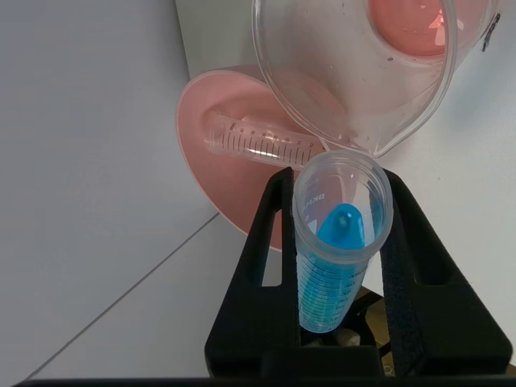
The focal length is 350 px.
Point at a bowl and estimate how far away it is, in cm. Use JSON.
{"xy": [207, 162], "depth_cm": 30.0}
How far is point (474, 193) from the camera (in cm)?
25.1
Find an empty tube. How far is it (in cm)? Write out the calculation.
Location: (261, 145)
Endpoints: (259, 161), (267, 126)
Size in the image = √((267 - 259)² + (161 - 126)²) = 36 px
True size ≈ 2.8 cm
Depth = focal length · true size / size in the image = 350 · 2.8 / 36 = 27.2 cm
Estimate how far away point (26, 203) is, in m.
0.255
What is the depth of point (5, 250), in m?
0.254
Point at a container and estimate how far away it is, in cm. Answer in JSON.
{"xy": [363, 80], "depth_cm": 24.8}
